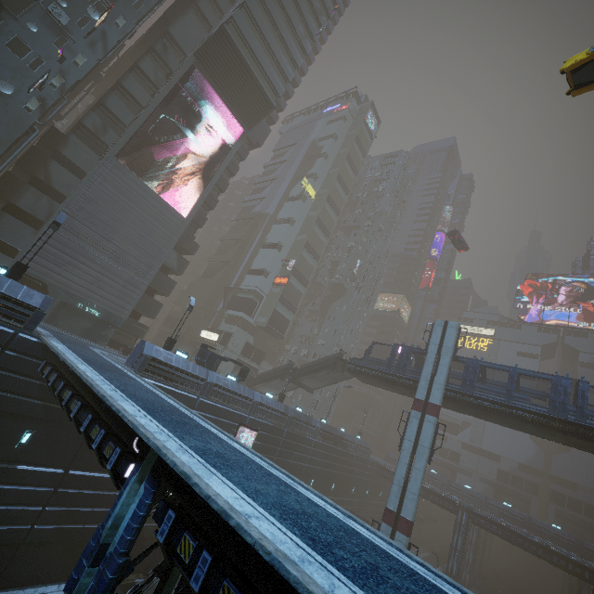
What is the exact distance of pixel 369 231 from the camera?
73125 millimetres

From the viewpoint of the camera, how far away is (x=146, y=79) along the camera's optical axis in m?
31.6

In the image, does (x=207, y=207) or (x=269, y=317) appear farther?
(x=269, y=317)

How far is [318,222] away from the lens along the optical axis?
59.1 m

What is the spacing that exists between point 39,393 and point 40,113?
22847 millimetres

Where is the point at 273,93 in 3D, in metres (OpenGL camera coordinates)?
(-2.92, 25.14, -36.66)

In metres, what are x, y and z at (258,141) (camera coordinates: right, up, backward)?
(-5.56, 22.43, -42.84)

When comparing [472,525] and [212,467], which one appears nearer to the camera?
[212,467]

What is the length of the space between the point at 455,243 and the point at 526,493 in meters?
61.8

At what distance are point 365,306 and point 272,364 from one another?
2746 cm

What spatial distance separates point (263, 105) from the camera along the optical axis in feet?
119

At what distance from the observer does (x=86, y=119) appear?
27656mm

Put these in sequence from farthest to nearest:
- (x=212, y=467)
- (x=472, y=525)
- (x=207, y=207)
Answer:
(x=472, y=525) > (x=207, y=207) > (x=212, y=467)

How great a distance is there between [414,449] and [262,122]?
44.8 m

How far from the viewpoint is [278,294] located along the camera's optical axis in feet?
172

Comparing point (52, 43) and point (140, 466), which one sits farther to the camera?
point (52, 43)

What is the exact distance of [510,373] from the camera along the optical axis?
2486 cm

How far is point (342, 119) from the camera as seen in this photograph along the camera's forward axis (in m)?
67.6

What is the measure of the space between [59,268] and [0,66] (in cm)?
1534

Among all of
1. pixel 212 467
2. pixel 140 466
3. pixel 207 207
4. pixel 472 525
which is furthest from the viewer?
pixel 472 525

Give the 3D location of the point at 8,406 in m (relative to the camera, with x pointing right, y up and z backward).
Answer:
(-14.46, -5.52, -14.90)

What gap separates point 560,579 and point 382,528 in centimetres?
10200

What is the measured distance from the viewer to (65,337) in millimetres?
21062
